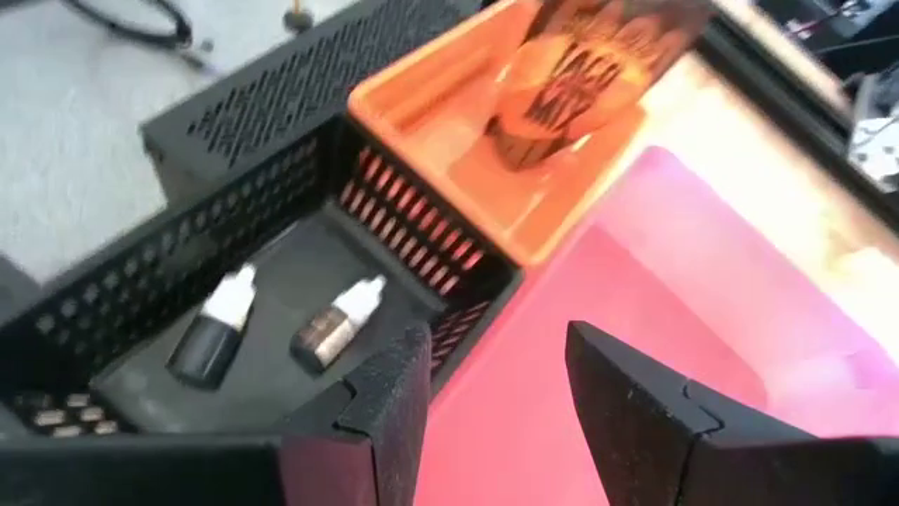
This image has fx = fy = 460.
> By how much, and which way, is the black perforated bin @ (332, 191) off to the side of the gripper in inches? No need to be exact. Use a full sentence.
The left/right gap between the gripper fingers and the black perforated bin @ (332, 191) measures 3 inches left.
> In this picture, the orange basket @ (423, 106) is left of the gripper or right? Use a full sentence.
To center on the orange basket @ (423, 106), the arm must translate left.
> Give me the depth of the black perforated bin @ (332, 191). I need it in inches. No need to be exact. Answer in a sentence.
The distance from the camera to the black perforated bin @ (332, 191) comes out to 9 inches.
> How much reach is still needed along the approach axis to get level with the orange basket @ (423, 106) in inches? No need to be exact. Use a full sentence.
The approach-axis offset between the TCP and the orange basket @ (423, 106) is 7 inches.
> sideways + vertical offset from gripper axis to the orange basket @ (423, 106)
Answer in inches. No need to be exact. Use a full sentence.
It's 1 inch left and 2 inches up in the gripper's frame.
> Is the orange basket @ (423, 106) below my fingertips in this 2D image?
No.
